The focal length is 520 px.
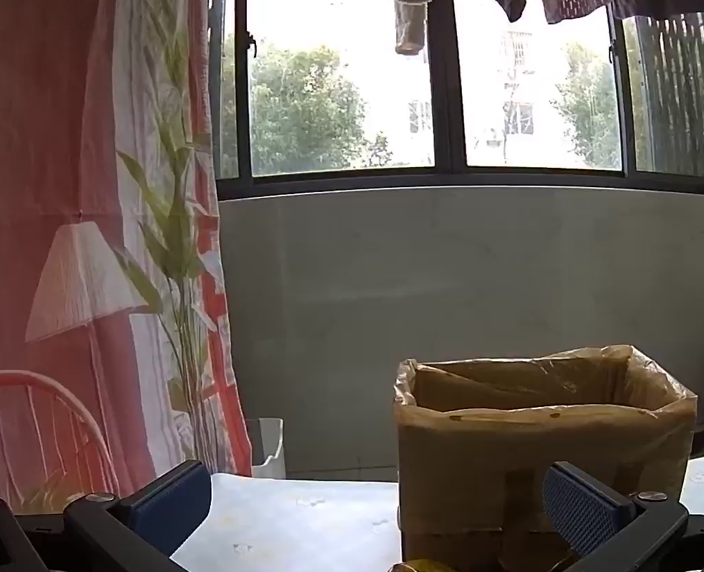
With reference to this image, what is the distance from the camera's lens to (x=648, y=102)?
1.890 m

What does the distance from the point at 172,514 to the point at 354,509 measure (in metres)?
0.645

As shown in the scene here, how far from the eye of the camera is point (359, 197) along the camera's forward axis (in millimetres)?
1725

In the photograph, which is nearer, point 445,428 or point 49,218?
point 445,428

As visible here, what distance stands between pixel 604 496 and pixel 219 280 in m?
0.997

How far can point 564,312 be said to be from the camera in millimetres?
1794

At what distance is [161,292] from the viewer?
0.791 metres

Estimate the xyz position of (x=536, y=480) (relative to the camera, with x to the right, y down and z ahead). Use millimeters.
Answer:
(175, 181, 446)

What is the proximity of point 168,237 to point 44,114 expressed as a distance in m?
0.356

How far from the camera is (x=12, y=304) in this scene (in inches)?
17.36

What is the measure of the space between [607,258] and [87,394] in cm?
176.6

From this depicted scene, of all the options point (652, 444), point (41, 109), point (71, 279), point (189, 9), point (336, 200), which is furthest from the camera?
point (336, 200)

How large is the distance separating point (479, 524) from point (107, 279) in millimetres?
535

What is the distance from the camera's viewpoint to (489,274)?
5.799ft

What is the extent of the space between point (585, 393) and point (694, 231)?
1.609 meters

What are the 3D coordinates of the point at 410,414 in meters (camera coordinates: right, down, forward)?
(0.054, 0.117, 0.462)

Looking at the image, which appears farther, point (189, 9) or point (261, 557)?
point (189, 9)

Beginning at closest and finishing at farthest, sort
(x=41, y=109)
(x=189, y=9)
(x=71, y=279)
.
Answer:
(x=41, y=109)
(x=71, y=279)
(x=189, y=9)

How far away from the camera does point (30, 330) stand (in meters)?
0.466

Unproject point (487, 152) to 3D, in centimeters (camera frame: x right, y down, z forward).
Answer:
(50.4, -50.9, 187.1)

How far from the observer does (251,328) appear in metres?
1.774

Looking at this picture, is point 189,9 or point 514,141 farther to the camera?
point 514,141

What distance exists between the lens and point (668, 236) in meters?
1.760
